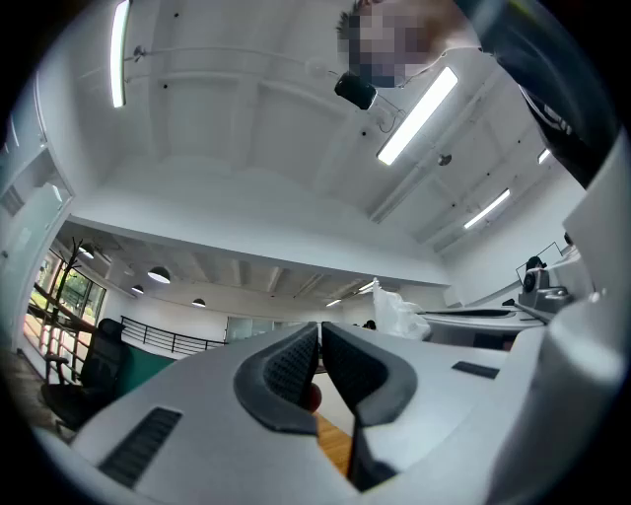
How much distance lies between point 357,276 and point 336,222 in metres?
0.887

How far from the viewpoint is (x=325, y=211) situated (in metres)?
2.312

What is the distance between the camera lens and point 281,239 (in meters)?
1.729

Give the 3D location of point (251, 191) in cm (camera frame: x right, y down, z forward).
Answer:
(-90.4, -84.2, 191.6)

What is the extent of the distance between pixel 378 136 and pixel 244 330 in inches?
269.58

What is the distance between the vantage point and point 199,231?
4.426 feet

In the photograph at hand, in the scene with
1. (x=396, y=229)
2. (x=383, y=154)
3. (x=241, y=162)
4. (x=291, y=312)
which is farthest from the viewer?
(x=291, y=312)

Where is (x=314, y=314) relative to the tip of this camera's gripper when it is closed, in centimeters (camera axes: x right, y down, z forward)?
(-10.0, 243.0, 554.4)

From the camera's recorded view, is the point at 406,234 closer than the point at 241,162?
No

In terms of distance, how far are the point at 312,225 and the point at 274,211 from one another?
54.1 cm

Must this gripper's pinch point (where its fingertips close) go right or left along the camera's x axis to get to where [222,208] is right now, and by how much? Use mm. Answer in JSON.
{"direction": "left", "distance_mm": 1151}

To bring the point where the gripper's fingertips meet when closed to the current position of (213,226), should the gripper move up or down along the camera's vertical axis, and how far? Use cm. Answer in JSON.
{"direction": "up", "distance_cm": 33.4}

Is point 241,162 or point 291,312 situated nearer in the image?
point 241,162

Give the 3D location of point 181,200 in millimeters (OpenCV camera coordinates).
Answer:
(-1652, -628, 1410)

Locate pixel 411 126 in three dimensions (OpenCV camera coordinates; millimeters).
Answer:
(889, -1169, 1002)

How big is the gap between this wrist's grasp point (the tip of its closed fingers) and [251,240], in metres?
1.630

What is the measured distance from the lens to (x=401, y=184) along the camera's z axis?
217.2cm

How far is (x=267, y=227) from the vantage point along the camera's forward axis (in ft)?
5.677

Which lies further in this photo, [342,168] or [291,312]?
[291,312]

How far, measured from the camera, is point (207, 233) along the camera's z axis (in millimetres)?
1378

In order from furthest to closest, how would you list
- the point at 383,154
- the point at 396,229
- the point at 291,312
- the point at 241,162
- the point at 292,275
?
the point at 291,312 > the point at 292,275 > the point at 396,229 > the point at 241,162 > the point at 383,154

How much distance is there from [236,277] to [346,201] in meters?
4.478

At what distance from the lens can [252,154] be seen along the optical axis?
1994 mm

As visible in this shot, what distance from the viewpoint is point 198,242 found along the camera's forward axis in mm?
1290

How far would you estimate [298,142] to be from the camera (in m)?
1.890

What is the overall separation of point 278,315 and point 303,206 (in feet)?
15.861

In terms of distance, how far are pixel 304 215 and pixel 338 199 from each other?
0.918 metres
